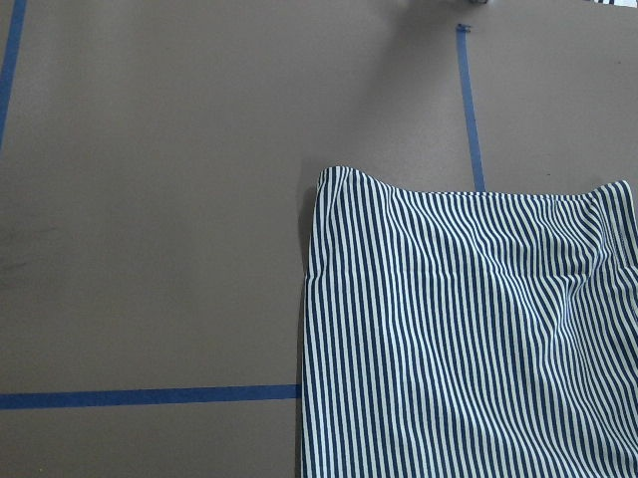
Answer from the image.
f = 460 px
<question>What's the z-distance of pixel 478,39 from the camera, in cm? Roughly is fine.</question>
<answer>About 46 cm</answer>
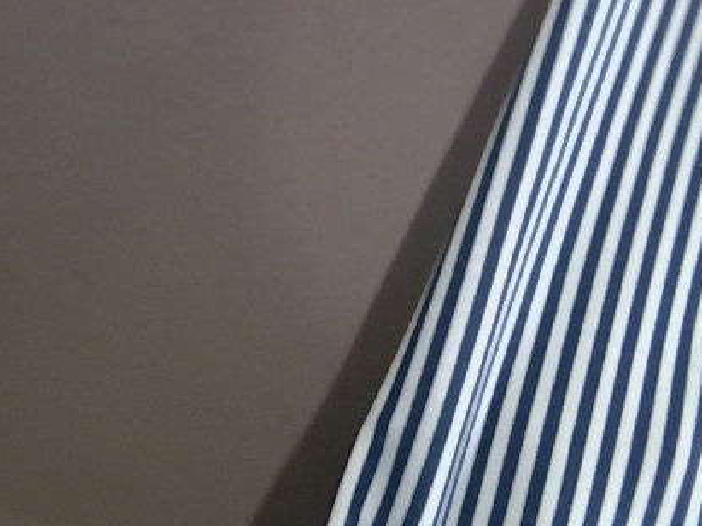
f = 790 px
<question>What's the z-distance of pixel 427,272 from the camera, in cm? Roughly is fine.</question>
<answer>About 20 cm</answer>
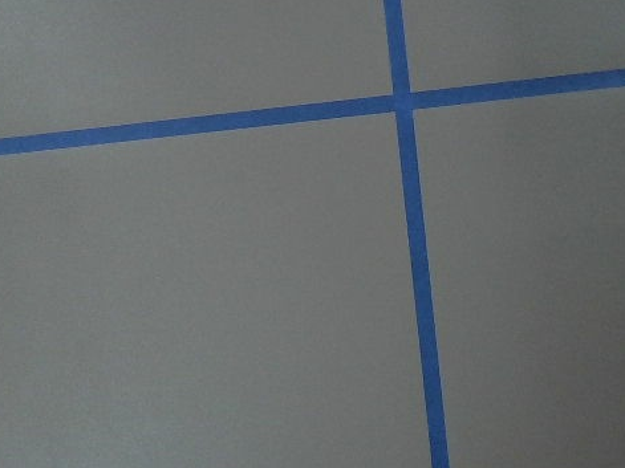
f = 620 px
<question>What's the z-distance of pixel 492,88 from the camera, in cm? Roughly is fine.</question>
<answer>About 35 cm</answer>
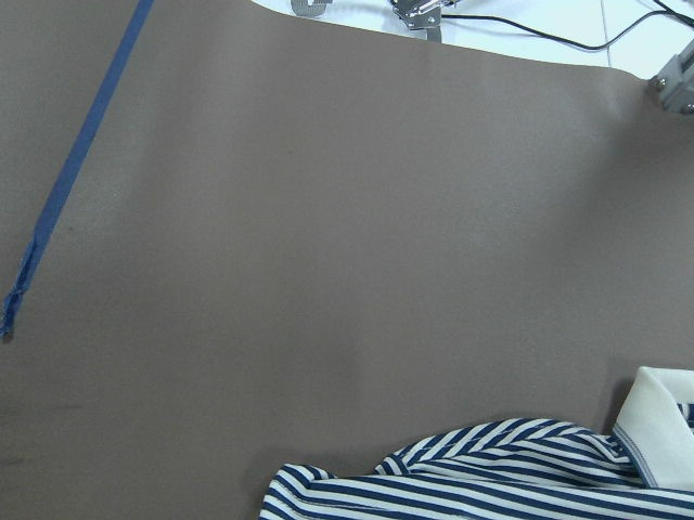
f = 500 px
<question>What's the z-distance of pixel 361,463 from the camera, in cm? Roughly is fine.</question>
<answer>About 24 cm</answer>
